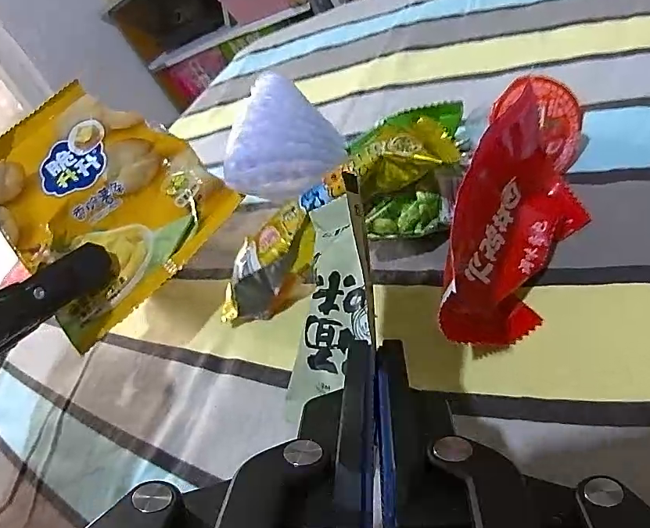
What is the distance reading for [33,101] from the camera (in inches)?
46.48

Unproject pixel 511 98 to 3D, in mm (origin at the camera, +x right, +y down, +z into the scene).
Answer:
(70, -63, 166)

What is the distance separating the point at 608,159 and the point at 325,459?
17.3cm

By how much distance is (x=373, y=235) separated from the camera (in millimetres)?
202

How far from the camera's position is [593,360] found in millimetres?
132

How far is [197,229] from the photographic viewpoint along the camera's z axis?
21.8 cm

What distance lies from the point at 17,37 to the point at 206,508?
1424 millimetres

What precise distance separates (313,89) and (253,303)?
217 mm

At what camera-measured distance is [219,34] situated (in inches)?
46.72

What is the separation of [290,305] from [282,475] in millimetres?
144

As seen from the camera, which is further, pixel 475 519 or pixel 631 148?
pixel 631 148

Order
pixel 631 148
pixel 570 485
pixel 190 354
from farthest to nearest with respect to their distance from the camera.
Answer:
pixel 190 354
pixel 631 148
pixel 570 485

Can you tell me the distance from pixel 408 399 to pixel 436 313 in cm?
8.4

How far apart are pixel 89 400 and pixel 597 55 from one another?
0.350m

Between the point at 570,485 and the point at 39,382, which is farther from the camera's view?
the point at 39,382

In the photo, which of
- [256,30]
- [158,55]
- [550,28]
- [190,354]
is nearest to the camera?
[190,354]

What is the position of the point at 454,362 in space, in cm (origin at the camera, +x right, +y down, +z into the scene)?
(4.4, 3.4, 15.8)

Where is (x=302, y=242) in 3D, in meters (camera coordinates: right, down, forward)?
(-0.009, -0.009, 0.192)

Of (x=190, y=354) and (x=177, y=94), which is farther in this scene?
(x=177, y=94)

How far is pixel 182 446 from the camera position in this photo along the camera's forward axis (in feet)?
0.628

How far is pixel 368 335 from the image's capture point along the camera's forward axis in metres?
0.128

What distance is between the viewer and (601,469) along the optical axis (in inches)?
4.31

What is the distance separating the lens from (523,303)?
0.158 m
